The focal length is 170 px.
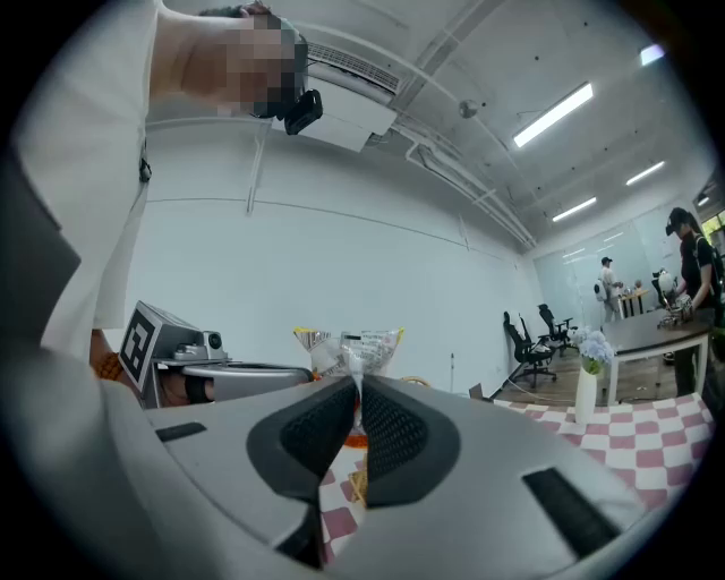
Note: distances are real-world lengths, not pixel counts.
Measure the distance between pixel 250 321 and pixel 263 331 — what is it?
9.1 cm

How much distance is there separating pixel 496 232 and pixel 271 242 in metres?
3.972

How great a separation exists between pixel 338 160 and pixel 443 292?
1.703 metres

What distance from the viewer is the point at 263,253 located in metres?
0.972

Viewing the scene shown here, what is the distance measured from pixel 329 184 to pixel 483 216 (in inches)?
119.03

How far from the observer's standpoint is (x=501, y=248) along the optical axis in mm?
2765

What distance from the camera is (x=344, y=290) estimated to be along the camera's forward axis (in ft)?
3.778

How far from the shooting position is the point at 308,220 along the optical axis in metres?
1.168

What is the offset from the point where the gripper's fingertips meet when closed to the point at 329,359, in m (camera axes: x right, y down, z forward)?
(-0.015, -0.002, 0.009)

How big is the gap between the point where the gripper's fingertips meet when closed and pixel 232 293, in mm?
1027

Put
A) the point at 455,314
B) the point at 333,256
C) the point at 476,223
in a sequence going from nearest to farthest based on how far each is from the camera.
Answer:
1. the point at 333,256
2. the point at 455,314
3. the point at 476,223

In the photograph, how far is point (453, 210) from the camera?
2.196 metres

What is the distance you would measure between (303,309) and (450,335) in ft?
4.418

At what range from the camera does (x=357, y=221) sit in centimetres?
135.7

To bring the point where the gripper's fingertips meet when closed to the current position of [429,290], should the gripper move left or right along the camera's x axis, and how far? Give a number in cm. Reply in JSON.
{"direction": "right", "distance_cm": 65.5}

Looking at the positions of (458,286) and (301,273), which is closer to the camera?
(301,273)

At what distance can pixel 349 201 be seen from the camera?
1382 millimetres

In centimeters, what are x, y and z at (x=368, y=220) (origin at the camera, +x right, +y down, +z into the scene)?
(7.5, -58.6, 141.3)

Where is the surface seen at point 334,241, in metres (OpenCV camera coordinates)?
(-0.186, -0.339, 1.217)

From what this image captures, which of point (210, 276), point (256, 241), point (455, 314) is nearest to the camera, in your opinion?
point (210, 276)

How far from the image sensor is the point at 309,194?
1.230 metres

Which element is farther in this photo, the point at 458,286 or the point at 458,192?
the point at 458,192

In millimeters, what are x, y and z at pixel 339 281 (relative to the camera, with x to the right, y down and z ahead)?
(-142, -44, 1153)

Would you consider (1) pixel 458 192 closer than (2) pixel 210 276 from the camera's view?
No

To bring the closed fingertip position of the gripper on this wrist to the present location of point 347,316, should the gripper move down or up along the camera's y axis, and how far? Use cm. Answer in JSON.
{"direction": "down", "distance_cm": 13.7}

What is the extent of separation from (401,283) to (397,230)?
0.526 m

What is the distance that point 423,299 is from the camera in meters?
1.445
